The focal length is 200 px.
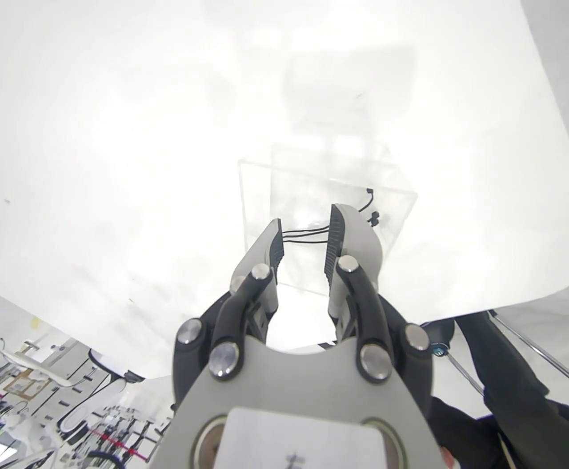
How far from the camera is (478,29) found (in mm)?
87

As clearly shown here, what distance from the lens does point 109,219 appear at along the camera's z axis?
0.755 ft

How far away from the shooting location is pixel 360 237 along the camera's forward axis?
0.318ft

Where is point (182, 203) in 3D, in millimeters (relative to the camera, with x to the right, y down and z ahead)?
(-115, -15, 189)

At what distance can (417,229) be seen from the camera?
14.3cm

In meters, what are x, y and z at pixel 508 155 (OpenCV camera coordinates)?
(0.112, -0.035, 0.107)

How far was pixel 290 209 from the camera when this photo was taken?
0.531 feet

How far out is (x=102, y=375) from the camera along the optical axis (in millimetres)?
2345

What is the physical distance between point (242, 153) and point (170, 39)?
7.4 cm

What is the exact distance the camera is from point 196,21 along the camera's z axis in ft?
0.36

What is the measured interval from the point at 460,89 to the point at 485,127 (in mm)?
24

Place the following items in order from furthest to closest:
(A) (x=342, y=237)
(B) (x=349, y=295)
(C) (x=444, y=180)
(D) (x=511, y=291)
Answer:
(D) (x=511, y=291), (C) (x=444, y=180), (A) (x=342, y=237), (B) (x=349, y=295)

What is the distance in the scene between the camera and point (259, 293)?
0.262ft

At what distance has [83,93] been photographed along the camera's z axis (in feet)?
0.50

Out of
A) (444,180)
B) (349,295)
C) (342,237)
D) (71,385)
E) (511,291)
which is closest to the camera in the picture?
(349,295)

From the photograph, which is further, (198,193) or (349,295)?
(198,193)

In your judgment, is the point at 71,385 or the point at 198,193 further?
the point at 71,385

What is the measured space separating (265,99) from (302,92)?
2.4 centimetres

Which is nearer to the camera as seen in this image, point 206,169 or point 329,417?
point 329,417

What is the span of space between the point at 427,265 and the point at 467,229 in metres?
0.04

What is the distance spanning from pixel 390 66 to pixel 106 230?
0.33 meters

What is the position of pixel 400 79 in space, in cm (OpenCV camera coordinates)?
(5.1, -7.2, 10.2)

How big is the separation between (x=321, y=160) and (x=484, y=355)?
869 millimetres
